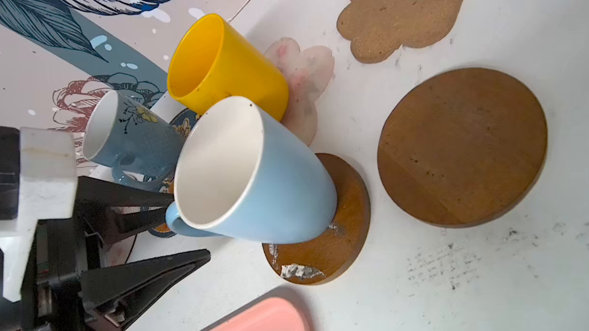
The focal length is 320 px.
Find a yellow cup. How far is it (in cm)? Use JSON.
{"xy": [218, 67], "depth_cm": 26.8}
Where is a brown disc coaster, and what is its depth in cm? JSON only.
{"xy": [461, 151], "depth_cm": 21.9}
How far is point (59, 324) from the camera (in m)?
0.185
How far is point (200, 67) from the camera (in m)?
0.322
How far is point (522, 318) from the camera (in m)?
0.185
